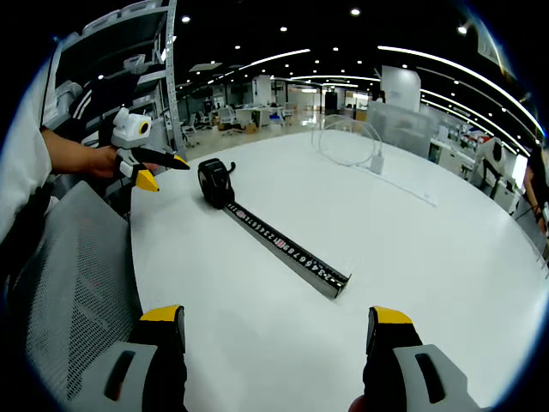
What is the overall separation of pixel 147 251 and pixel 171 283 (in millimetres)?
97

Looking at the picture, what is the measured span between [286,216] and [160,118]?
128.1 centimetres

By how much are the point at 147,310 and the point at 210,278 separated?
9.9 cm

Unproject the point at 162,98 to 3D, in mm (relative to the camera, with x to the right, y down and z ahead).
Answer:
(-951, -996, 1038)

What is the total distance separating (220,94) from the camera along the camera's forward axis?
4.74 m

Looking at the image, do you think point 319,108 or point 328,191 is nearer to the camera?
point 328,191

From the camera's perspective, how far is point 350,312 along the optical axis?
0.17m

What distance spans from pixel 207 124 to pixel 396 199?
5780mm

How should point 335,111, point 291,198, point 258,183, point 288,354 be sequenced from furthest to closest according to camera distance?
point 335,111 > point 258,183 > point 291,198 > point 288,354

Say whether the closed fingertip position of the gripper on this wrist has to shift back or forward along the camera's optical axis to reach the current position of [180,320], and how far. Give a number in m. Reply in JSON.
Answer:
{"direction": "back", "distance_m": 0.033}

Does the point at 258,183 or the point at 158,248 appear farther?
the point at 258,183

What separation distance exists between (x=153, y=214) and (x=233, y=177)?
0.22m

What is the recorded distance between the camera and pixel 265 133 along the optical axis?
3.99 meters

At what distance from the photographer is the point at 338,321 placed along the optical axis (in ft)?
0.53

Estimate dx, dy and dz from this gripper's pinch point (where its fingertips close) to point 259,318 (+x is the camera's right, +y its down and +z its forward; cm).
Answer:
(-2.2, 4.3, 4.4)

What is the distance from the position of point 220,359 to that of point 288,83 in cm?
663.5

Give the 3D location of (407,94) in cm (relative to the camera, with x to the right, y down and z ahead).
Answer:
(365.9, -347.3, 321.9)

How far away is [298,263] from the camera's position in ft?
0.70

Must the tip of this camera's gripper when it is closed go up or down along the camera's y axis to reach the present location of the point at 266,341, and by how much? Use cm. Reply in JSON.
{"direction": "down", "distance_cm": 5.9}

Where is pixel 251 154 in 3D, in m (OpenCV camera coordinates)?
(-0.085, -0.213, 0.583)

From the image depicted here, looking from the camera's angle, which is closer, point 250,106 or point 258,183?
point 258,183

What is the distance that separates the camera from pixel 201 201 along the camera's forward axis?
0.37 metres

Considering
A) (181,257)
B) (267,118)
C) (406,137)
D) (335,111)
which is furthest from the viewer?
(335,111)

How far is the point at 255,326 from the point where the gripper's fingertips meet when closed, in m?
0.07

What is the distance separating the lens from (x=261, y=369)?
0.12m

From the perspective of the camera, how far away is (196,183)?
44.2 centimetres

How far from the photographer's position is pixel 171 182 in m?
0.47
